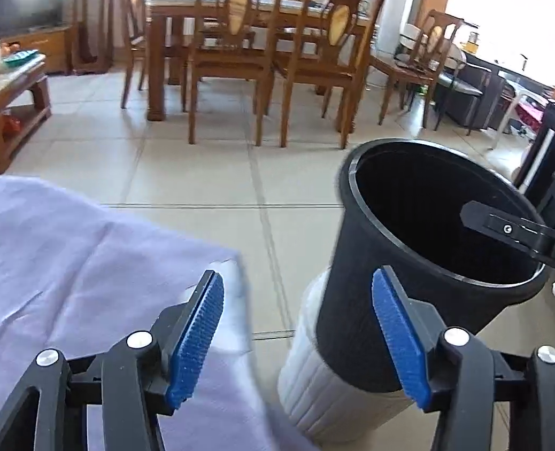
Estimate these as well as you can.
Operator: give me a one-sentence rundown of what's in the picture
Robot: A gripper with blue-padded fingers is near a black bin and a lavender cloth, with wooden chairs and a table on a tiled floor behind.
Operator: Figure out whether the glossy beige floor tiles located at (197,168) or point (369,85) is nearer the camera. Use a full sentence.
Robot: For point (369,85) versus the glossy beige floor tiles located at (197,168), closer to the camera is the glossy beige floor tiles located at (197,168).
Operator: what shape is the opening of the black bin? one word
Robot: Round
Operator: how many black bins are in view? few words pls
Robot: Just one
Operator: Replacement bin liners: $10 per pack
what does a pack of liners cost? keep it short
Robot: $10 per pack
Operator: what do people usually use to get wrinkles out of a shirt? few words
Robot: A clothes iron
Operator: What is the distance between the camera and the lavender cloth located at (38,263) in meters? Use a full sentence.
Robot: From the lens, the lavender cloth located at (38,263) is about 0.20 meters away.
